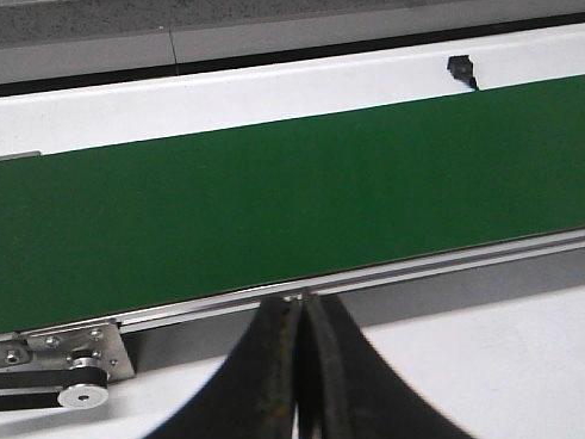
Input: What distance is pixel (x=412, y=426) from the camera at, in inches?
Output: approximately 2.9 in
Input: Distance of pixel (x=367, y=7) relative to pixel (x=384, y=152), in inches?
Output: approximately 9.1 in
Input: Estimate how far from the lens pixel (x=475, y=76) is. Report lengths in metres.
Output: approximately 0.600 m
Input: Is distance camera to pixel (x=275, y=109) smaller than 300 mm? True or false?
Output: false
